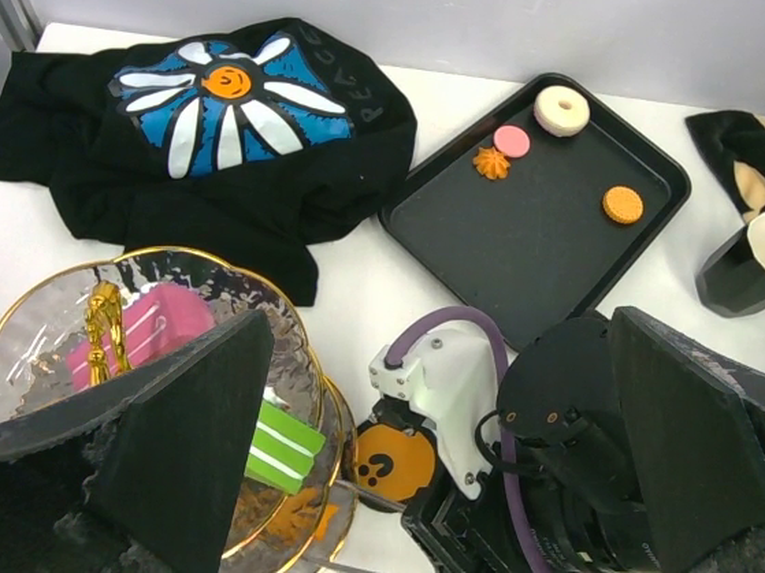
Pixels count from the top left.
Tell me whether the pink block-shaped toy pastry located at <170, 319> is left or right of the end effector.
Left.
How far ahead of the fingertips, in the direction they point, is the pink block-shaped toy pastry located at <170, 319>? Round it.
0.06m.
